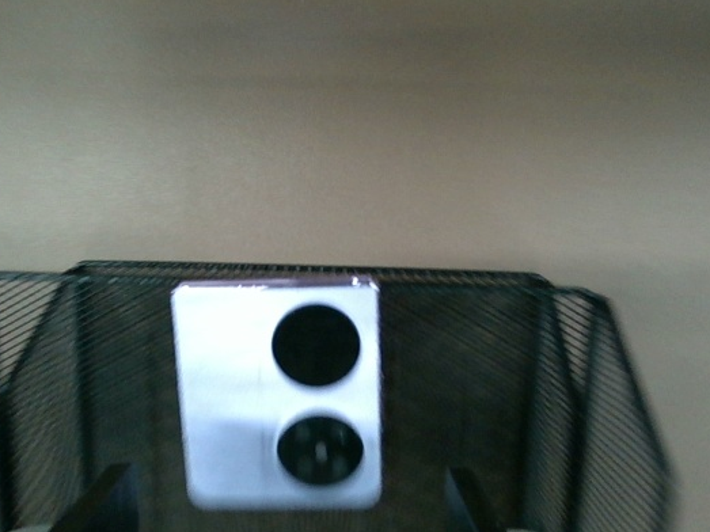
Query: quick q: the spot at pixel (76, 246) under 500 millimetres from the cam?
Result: Yes.
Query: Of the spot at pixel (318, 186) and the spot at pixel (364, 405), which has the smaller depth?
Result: The closer one is the spot at pixel (364, 405).
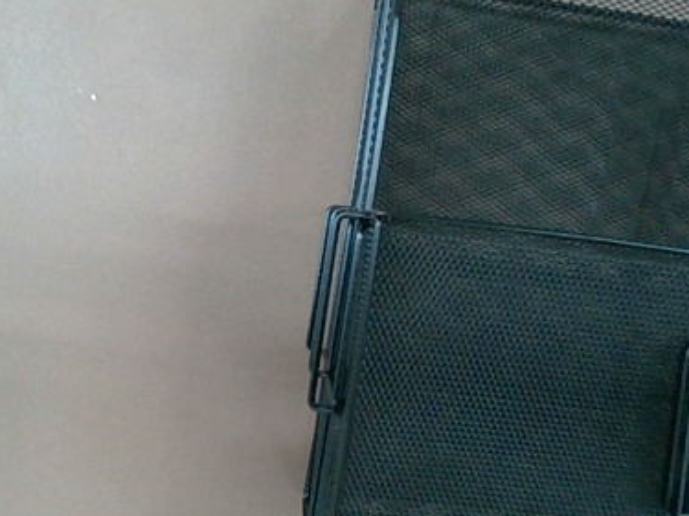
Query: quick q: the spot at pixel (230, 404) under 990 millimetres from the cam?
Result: Yes.
